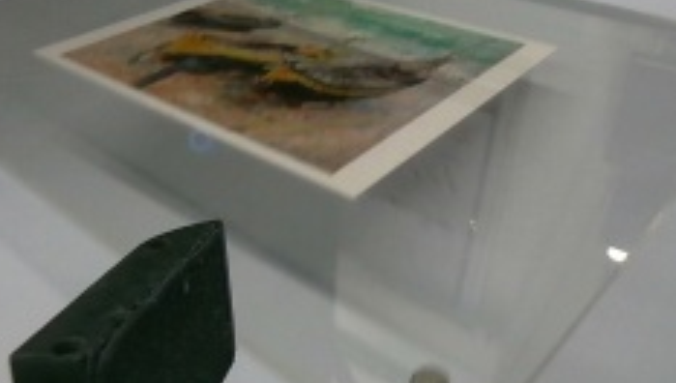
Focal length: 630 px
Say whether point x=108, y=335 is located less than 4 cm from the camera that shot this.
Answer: nope
